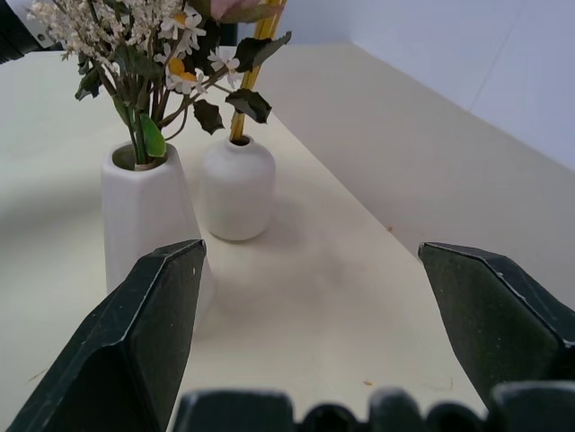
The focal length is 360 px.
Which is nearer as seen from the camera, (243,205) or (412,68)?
(243,205)

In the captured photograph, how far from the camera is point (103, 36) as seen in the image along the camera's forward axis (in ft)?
0.52

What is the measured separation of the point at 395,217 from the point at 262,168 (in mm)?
192

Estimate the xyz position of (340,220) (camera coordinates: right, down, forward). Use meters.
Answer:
(0.065, 0.006, 0.407)

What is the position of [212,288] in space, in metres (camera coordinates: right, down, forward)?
(-0.060, 0.062, 0.301)

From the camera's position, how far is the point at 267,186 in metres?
0.33

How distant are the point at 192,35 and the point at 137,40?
0.97 inches

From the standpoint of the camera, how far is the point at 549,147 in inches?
21.75

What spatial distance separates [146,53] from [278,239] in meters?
0.23

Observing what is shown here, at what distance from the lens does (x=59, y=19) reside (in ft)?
0.55

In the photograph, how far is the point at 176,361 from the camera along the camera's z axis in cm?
7.7

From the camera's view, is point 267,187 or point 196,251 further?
point 267,187

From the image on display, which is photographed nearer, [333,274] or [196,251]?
[196,251]

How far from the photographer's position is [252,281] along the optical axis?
326 mm

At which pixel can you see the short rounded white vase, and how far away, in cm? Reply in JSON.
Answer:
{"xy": [235, 188], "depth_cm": 31.1}

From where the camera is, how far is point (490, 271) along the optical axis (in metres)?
0.07

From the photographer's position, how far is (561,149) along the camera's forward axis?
540 millimetres

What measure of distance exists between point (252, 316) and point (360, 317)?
0.10 m
